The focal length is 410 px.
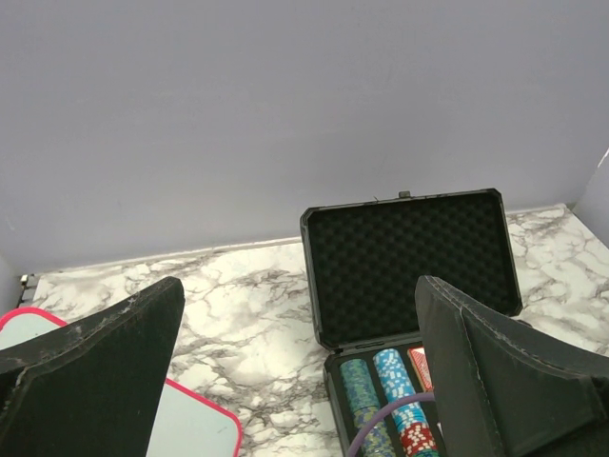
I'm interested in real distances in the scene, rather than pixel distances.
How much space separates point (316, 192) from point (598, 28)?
1.765 ft

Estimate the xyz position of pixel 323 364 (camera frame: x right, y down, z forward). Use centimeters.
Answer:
(2.9, 20.9, 63.2)

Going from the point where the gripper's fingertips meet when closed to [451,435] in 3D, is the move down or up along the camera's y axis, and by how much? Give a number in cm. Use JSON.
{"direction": "down", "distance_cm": 3.7}

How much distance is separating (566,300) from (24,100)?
91.9 cm

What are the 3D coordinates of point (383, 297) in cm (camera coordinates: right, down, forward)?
(12.2, 10.7, 63.0)

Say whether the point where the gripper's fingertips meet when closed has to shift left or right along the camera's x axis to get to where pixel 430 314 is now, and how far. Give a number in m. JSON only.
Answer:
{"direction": "right", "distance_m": 0.041}

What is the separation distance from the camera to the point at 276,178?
731 mm

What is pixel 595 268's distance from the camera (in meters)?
0.788

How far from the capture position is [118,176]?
0.667m

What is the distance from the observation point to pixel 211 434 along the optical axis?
483 millimetres

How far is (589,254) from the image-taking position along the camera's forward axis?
817 millimetres

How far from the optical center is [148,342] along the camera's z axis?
4.67 inches

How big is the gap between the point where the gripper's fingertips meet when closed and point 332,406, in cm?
46.1

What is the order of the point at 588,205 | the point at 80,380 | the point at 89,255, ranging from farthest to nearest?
the point at 588,205 > the point at 89,255 > the point at 80,380

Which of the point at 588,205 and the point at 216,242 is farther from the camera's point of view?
the point at 588,205

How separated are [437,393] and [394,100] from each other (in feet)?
2.003

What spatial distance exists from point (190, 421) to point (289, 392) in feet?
0.551

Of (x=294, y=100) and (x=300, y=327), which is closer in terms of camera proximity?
(x=294, y=100)

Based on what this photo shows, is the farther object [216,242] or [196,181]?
[216,242]

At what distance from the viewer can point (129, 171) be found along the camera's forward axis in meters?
0.665

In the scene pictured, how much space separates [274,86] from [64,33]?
0.888 ft

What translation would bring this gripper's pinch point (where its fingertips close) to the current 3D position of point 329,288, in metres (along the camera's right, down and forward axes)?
(0.039, 0.069, 0.469)

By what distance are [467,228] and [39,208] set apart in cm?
69.3

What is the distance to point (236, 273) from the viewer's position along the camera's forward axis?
76.1cm

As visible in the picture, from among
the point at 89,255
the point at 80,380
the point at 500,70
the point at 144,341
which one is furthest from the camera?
the point at 89,255

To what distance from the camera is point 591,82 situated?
0.719m

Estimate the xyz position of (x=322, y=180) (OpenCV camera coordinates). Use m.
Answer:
(0.033, -0.087, 0.753)
